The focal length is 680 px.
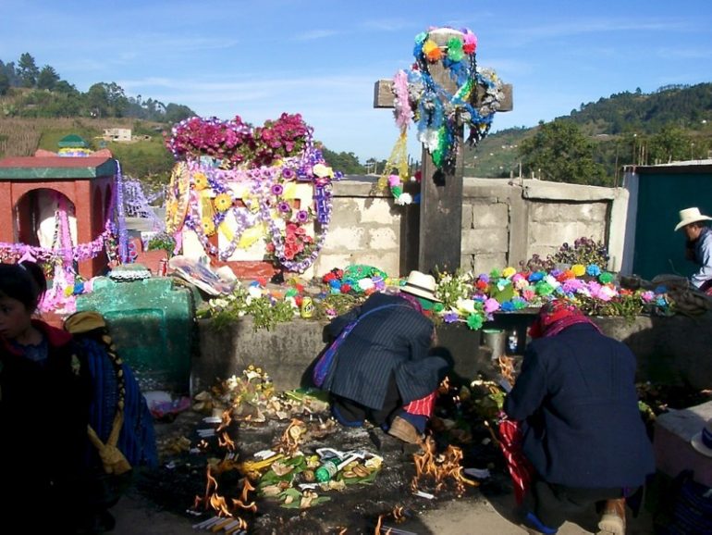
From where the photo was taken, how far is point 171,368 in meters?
5.88

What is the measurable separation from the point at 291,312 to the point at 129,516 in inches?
99.2

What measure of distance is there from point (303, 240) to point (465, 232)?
80.8 inches

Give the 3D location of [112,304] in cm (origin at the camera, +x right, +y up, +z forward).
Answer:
(-205, -32, 577)

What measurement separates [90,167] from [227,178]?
5.35 ft

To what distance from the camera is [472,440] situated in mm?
5332

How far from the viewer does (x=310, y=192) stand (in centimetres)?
856

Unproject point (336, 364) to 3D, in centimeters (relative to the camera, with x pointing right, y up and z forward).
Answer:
(-16, -76, 538)

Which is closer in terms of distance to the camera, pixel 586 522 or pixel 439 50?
pixel 586 522

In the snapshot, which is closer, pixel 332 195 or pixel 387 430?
pixel 387 430

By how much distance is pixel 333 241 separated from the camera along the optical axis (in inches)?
337

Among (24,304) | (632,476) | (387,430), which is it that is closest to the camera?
(24,304)

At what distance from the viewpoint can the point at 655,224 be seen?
41.9 feet

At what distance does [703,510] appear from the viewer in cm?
347

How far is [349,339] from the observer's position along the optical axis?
536 centimetres

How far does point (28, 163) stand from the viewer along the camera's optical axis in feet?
25.2

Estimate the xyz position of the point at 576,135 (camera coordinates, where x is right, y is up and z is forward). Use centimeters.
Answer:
(1009, 603, 3133)

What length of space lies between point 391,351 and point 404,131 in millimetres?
3263

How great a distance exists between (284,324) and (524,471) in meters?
2.80

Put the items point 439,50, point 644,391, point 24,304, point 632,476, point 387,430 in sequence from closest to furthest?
point 24,304 → point 632,476 → point 387,430 → point 644,391 → point 439,50

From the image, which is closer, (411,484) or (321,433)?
(411,484)

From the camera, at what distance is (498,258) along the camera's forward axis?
29.0 ft

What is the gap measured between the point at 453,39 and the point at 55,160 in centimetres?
480
